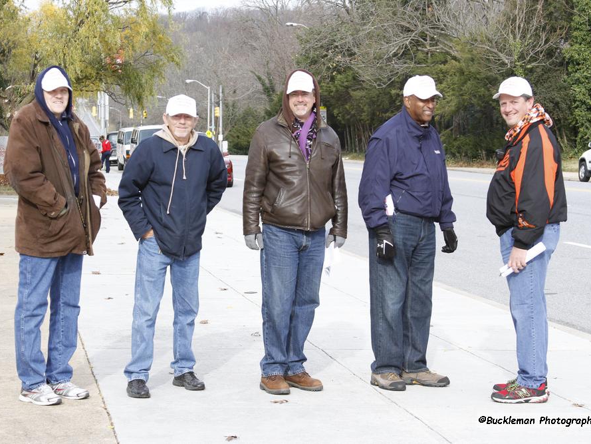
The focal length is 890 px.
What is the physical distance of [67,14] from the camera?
2621 centimetres

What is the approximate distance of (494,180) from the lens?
5.59 meters

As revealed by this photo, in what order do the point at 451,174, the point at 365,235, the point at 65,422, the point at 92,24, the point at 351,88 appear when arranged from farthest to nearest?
the point at 351,88 → the point at 451,174 → the point at 92,24 → the point at 365,235 → the point at 65,422

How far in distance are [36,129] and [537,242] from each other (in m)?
3.05

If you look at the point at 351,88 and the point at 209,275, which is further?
the point at 351,88

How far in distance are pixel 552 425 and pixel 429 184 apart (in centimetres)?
166

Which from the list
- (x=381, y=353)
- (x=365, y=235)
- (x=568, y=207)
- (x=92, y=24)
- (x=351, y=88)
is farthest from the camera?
(x=351, y=88)

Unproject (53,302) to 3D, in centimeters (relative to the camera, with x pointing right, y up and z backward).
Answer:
(-149, -49, -543)

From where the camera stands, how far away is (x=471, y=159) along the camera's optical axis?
4529 centimetres

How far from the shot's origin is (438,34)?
48.0 meters

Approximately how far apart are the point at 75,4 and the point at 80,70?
1951 mm

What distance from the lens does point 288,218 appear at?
5531 millimetres

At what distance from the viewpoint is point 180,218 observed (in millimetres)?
5506

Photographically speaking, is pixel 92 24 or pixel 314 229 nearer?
pixel 314 229

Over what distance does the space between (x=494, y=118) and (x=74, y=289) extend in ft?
141

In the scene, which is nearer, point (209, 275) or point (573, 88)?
point (209, 275)

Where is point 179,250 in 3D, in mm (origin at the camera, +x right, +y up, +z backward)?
(-718, -177, -5494)

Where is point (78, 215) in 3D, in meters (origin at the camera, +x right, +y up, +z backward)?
(-1.30, 0.04, -5.30)

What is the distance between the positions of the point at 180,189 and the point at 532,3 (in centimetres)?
3839

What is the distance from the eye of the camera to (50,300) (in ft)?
17.7

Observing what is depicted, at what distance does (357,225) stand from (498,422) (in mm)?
11625

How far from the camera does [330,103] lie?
62727mm

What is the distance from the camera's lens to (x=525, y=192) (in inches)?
209
